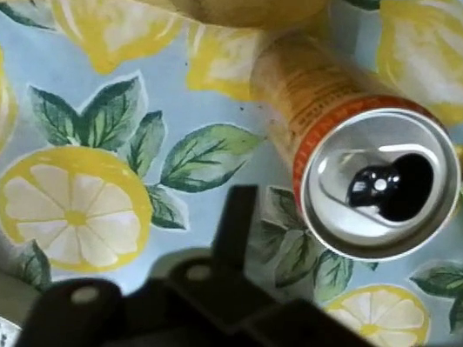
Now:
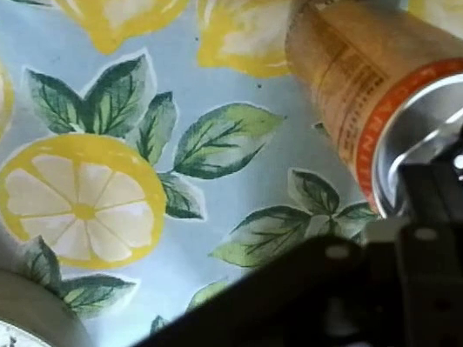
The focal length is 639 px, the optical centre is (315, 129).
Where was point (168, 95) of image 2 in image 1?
[158, 114]
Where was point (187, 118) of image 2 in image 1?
[174, 136]
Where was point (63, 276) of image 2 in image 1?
[54, 277]
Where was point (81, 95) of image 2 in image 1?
[78, 111]
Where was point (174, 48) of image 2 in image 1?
[165, 71]
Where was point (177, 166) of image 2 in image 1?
[163, 179]
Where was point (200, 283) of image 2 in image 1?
hidden
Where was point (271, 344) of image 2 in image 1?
on the gripper
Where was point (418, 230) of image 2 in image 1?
on the gripper
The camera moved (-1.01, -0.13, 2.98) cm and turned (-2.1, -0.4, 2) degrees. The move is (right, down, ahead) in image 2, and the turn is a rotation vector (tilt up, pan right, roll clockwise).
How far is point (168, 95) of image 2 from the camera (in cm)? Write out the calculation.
In image 1: (158, 114)
Lens distortion: small
Corrected for the turn = (158, 114) rotated by (2.1, 0.4, -2) degrees = (162, 96)
Shift in x = 162 - 168 = -6 px, too small to triangulate
Estimated depth ~ 30.9 cm
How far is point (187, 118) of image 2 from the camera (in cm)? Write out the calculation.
In image 1: (174, 136)
Lens distortion: small
Corrected for the turn = (174, 136) rotated by (2.1, 0.4, -2) degrees = (179, 117)
Shift in x = 179 - 187 = -8 px, too small to triangulate
Estimated depth ~ 31.5 cm
